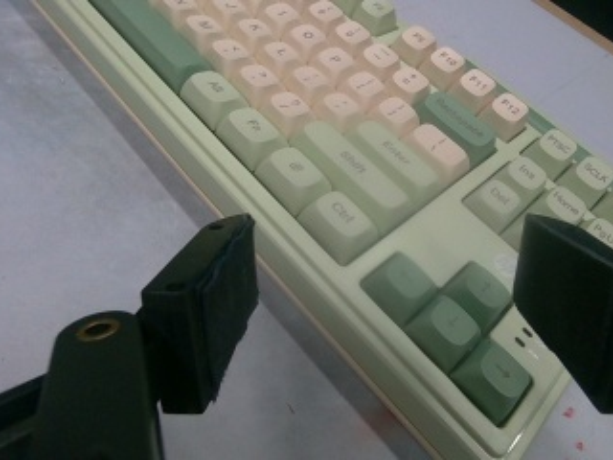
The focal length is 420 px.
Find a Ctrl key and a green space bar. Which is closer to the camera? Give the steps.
Ctrl key: at (332, 219), depth ~ 13.4 cm
Green space bar: at (167, 52), depth ~ 16.0 cm
Depths: 13.4 < 16.0
Answer: Ctrl key
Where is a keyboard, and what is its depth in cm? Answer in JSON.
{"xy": [336, 127], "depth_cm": 16.3}
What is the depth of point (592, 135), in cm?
27.4
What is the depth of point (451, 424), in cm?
11.4
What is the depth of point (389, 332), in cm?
12.3
